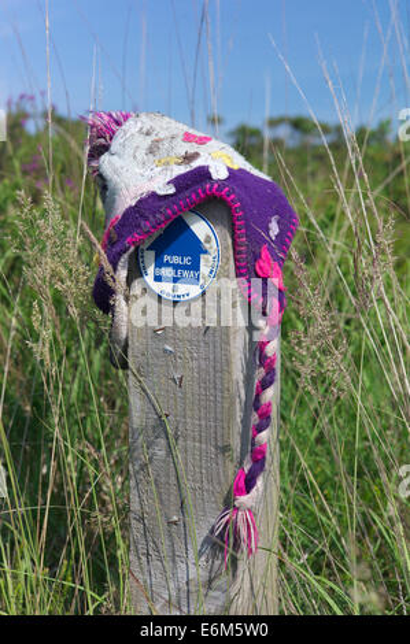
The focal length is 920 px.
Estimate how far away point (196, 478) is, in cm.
85.5
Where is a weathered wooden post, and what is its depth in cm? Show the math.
Position in the image: (196, 359)
Edges: (172, 121), (213, 610)
Apparent size = √((213 - 172)² + (610 - 121)²) = 491 px
Real size ≈ 45.3 cm
Depth = focal length · real size / apparent size = 920 · 45.3 / 491 = 84.9 cm
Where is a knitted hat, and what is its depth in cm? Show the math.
Position in the image: (150, 203)
Edges: (154, 117), (257, 544)
Apparent size = √((257 - 154)² + (544 - 117)²) = 439 px
Real size ≈ 40.2 cm
Depth = focal length · real size / apparent size = 920 · 40.2 / 439 = 84.2 cm
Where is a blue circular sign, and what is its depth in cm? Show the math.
Position in the image: (181, 258)
Edges: (158, 293), (206, 219)
Apparent size = √((206 - 158)² + (293 - 219)²) = 88 px
Real size ≈ 8.0 cm
Depth = focal length · real size / apparent size = 920 · 8.0 / 88 = 83.6 cm
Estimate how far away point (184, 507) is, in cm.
86.5
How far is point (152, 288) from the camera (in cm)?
84.5
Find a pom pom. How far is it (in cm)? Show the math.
Position in the image: (102, 134)
Edges: (88, 166), (111, 113)
Apparent size = √((111 - 88)² + (166 - 113)²) = 58 px
Real size ≈ 5.9 cm
Depth = focal length · real size / apparent size = 920 · 5.9 / 58 = 93.6 cm
